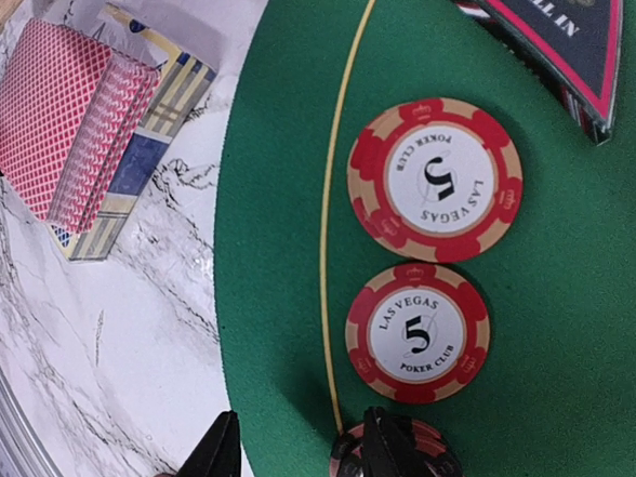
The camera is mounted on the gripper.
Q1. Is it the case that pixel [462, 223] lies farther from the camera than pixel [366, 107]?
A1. nope

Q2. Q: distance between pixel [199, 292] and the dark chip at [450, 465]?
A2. approx 0.099 m

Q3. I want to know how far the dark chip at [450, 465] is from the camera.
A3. About 0.090 m.

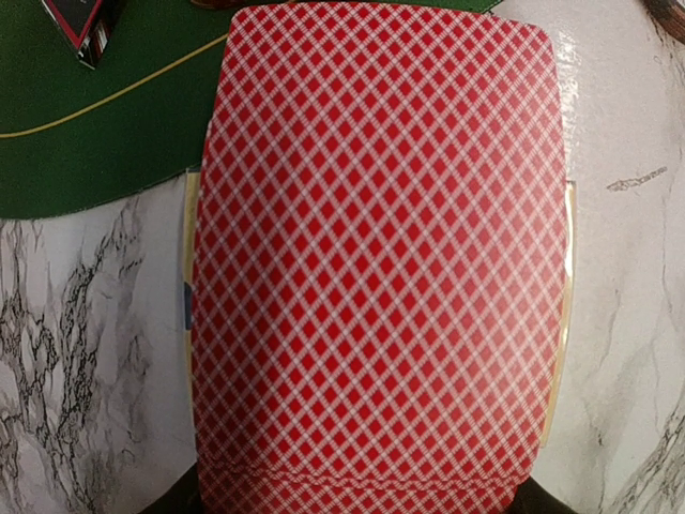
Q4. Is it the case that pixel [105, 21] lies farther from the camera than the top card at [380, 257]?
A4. yep

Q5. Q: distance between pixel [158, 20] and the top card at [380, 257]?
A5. approx 0.116 m

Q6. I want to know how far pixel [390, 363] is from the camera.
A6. About 0.056 m.

